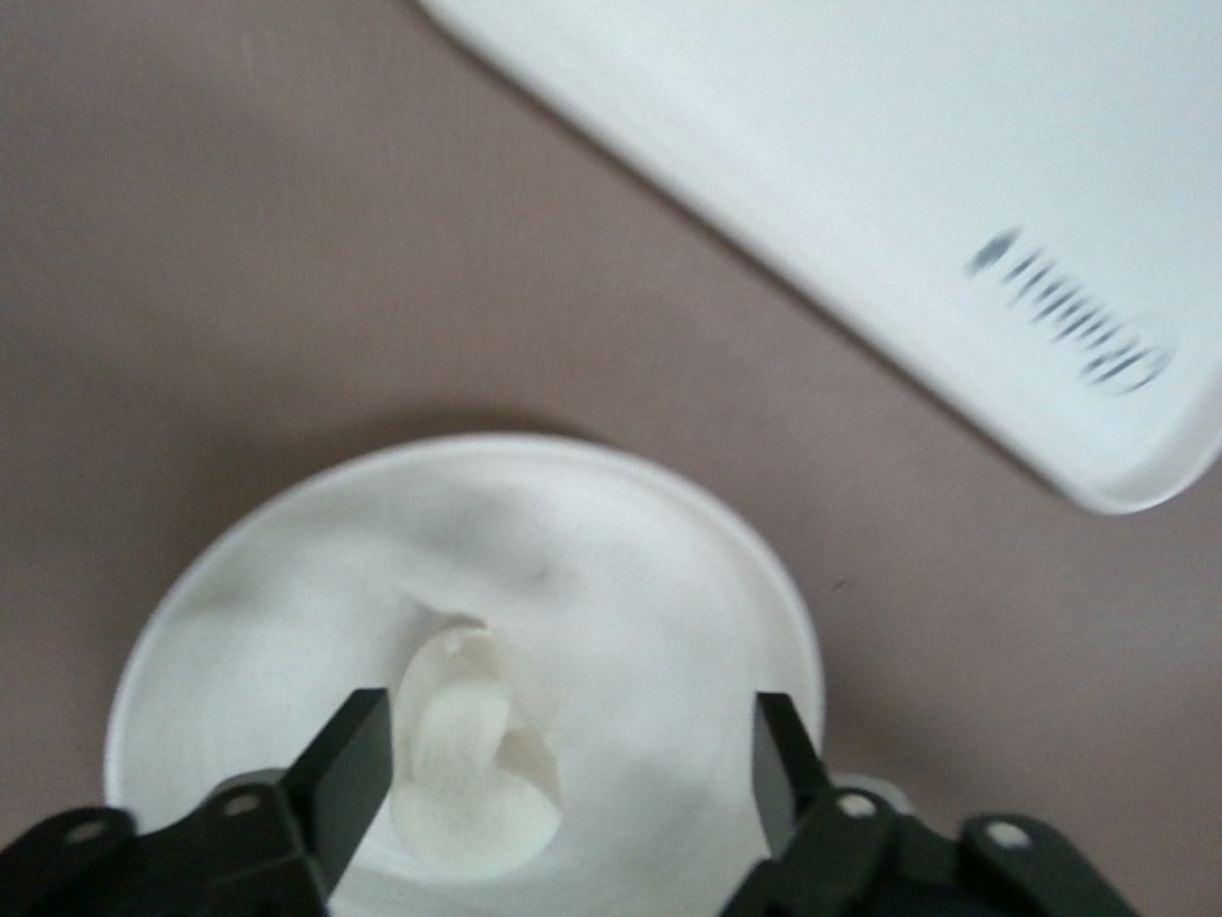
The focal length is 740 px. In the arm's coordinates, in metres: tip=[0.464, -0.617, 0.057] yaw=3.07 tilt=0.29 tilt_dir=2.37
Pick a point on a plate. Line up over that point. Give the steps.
Plate: at (634, 602)
Spot straight below the gripper: (541, 638)
Gap right in the image ≈ 0.027 m
Gap up in the image ≈ 0.008 m
Image right, in the arm's axes = (cos(yaw), sin(yaw)) = (cos(3.07), sin(3.07)) = (-0.997, 0.072)
Image up, in the arm's axes = (-sin(yaw), cos(yaw)) = (-0.072, -0.997)
Move = gap right × image right + gap up × image up = 0.027 × (-0.997, 0.072) + 0.008 × (-0.072, -0.997) = (-0.027, -0.006) m
New position = tip + move = (0.464, -0.617) + (-0.027, -0.006) = (0.437, -0.623) m
Distance to move = √((-0.027)² + (-0.006)²) = 0.028 m
Lined up before moving (within 0.02 m)? 0.028 ≥ 0.02, so no
